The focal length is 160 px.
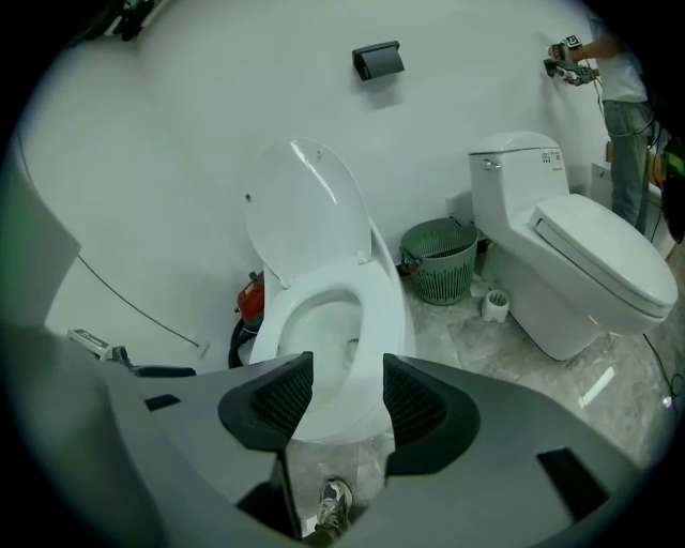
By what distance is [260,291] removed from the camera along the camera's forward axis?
657 millimetres

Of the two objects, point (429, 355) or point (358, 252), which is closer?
point (358, 252)

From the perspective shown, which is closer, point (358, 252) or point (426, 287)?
point (358, 252)

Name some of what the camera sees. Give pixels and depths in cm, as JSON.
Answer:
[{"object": "lid", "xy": [306, 214], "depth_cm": 44.2}]

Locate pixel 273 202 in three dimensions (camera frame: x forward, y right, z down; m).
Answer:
(0.436, -0.214, -0.217)

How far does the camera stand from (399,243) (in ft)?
2.789

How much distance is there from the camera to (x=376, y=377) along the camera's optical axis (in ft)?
0.735

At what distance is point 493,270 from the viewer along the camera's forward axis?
601 millimetres

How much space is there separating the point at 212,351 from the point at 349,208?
88.7 cm

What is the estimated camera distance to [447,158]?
568mm

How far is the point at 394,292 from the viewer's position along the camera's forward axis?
0.333 meters

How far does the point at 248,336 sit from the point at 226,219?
687 mm

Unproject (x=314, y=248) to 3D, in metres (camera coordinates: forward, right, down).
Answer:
(0.479, -0.093, -0.080)

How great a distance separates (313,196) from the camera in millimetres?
417

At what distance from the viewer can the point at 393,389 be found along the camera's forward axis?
9.3 centimetres

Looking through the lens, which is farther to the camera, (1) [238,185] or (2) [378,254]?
(1) [238,185]

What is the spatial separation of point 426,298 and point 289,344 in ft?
2.094

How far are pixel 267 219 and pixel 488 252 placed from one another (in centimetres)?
93.1
